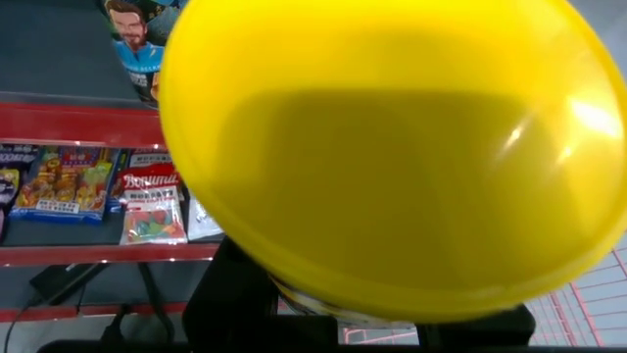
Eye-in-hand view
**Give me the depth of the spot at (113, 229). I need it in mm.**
654 mm

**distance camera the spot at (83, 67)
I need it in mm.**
328 mm

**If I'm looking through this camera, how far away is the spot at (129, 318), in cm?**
96.6 cm

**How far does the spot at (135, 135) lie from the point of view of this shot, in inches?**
12.7 in

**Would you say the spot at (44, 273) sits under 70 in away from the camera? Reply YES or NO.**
YES

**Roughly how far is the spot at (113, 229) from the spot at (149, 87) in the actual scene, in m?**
0.488 m

